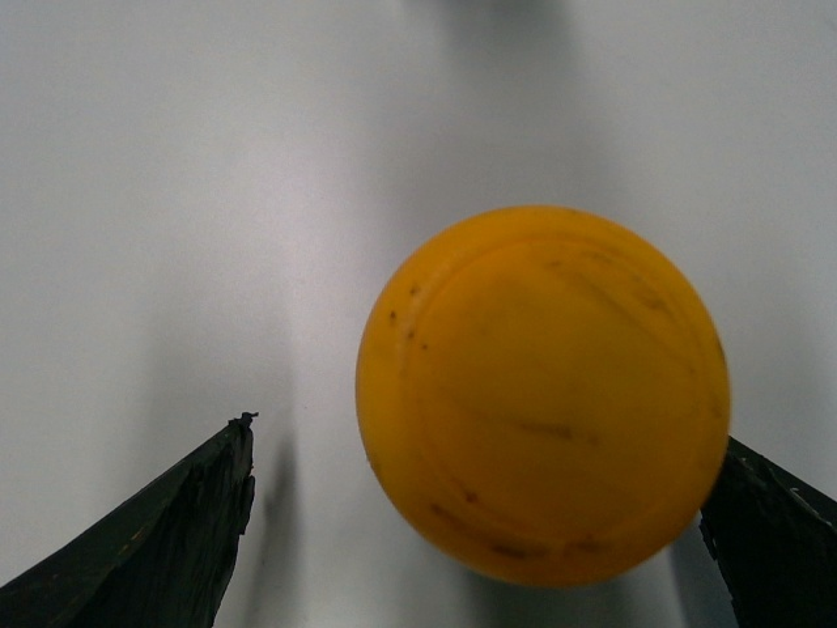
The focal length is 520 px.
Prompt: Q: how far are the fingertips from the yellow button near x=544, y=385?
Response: ~44 millimeters.

